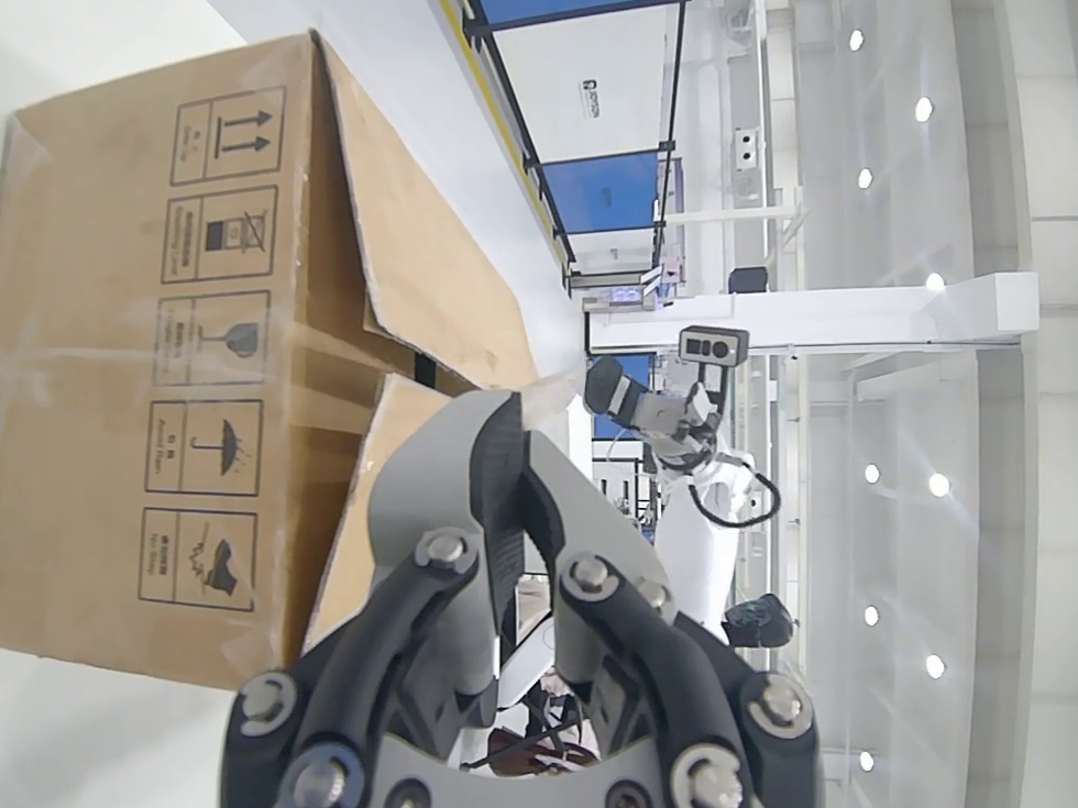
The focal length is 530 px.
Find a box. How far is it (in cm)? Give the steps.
Pixel: (229, 272)
Edges: (212, 684), (300, 37)
Size in pixels = √((300 − 212)² + (684 − 37)²) = 653 px
Physical size ≈ 23.2 cm
Depth = focal length × physical size ÷ size in pixels = 530 × 23.2 ÷ 653 = 18.8 cm
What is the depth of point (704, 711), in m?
0.066
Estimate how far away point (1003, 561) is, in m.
4.268
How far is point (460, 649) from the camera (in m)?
0.091
